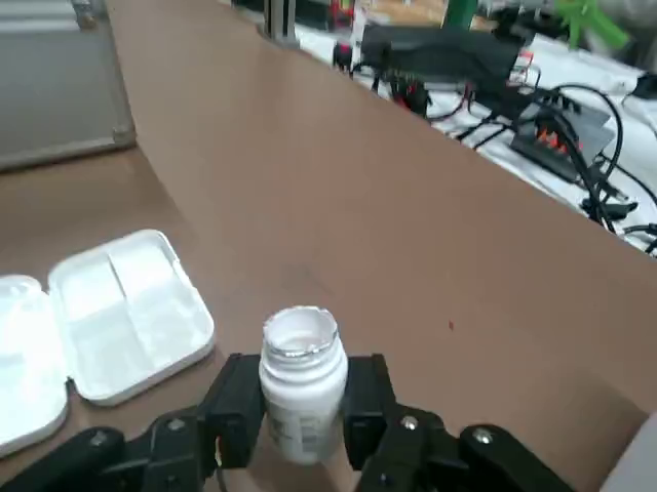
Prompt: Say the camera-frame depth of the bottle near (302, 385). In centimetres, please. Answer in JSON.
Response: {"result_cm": 11.7}

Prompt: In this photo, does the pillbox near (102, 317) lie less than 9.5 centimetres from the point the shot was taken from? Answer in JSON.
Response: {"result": false}

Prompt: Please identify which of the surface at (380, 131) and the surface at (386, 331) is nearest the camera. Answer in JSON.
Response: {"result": "surface at (386, 331)"}

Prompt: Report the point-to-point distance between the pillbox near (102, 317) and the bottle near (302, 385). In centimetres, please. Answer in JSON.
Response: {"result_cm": 17.3}

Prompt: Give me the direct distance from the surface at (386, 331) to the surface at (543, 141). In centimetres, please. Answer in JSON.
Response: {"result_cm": 36.0}

